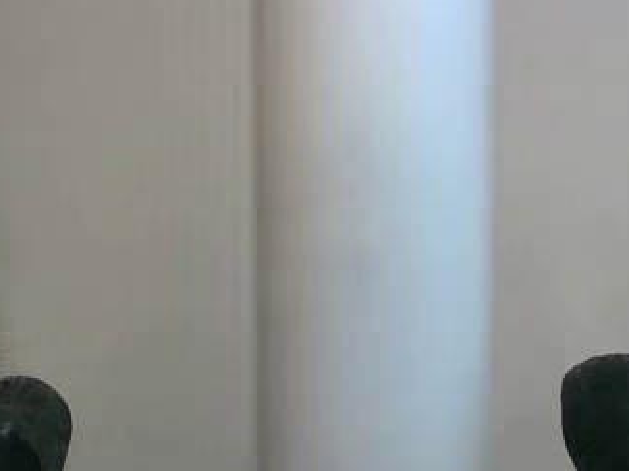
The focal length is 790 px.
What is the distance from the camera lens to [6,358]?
790 mm

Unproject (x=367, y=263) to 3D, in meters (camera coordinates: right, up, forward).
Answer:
(0.006, -0.003, 0.087)

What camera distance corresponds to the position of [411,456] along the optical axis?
3.23 inches

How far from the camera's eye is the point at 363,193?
87 millimetres

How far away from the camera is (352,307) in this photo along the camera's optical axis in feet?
0.285

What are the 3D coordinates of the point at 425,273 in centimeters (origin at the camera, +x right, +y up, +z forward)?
(1.2, -0.4, 8.7)

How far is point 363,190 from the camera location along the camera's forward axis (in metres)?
0.087

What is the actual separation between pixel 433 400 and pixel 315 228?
0.023m

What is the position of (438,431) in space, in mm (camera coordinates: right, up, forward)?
(13, -21, 83)

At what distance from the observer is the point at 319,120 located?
0.090 meters

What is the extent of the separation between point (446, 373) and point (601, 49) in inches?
15.24

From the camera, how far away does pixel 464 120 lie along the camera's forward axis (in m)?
0.091

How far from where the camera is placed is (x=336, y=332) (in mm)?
87

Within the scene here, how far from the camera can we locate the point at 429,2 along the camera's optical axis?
3.60 inches
